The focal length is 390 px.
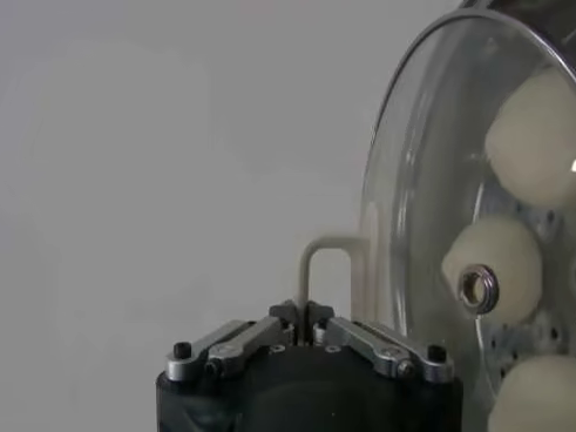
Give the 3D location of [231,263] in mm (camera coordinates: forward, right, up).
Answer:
(559, -82, -69)

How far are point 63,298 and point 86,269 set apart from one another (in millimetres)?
52

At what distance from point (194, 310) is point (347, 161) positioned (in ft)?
1.034

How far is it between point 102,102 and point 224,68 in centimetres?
18.6

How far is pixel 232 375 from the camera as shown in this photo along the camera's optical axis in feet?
0.479

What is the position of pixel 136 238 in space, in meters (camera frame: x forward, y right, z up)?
(0.552, -0.220, -0.033)

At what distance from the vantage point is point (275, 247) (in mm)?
565

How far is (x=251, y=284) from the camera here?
0.559 meters

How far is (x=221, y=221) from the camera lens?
0.562 metres

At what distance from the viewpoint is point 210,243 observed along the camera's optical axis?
55.9cm

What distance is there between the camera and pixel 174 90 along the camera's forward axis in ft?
1.862

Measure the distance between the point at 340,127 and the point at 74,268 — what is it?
0.442 metres

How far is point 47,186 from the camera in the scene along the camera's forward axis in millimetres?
544

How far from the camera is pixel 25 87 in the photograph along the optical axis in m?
0.546

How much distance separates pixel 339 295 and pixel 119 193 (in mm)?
354

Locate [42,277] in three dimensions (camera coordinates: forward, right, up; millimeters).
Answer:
(541, -353, -88)

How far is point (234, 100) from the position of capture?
0.578m

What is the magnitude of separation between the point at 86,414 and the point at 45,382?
7.5 cm
